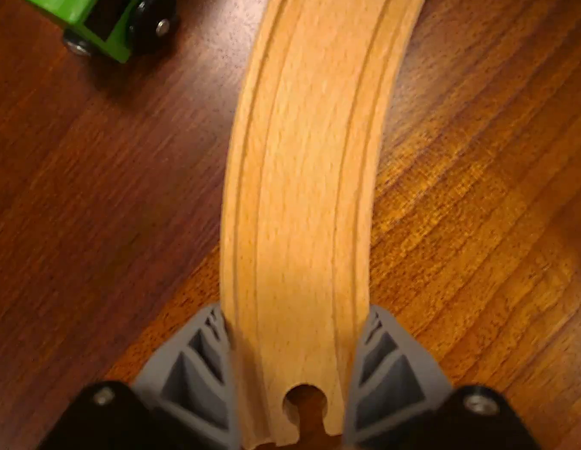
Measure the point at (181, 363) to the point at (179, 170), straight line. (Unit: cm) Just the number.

5.7

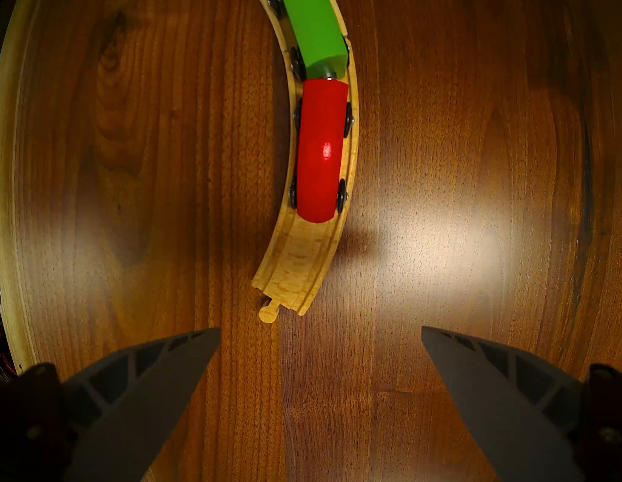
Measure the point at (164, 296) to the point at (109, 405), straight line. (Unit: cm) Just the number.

15.7

